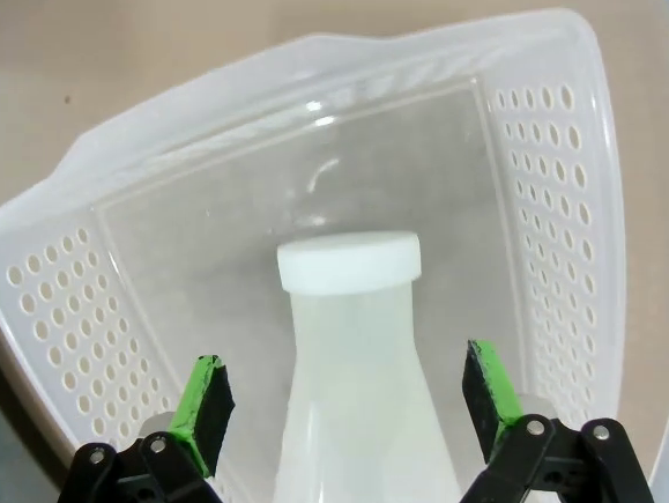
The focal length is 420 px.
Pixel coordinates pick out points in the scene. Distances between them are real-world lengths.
1. Measure the straight-line distance from the spot at 273,5 to the spot at 339,308. Round it. Say it as you would aloud.
Thirteen centimetres.
2. From this vantage point, how far off is the spot at 500,160? Round it. Say it as you would aloud.
Seventeen centimetres.
3. Work out how far the spot at 404,170 is from the spot at 649,201. Round it. Say it as you would aloud.
Fourteen centimetres.
4. how far apart the spot at 5,137 and the spot at 237,466
Round it. Say it as you would aloud.
Twenty-four centimetres.
5. the depth at the spot at 273,5? Round it. Say it as you would aloud.
Fifteen centimetres.
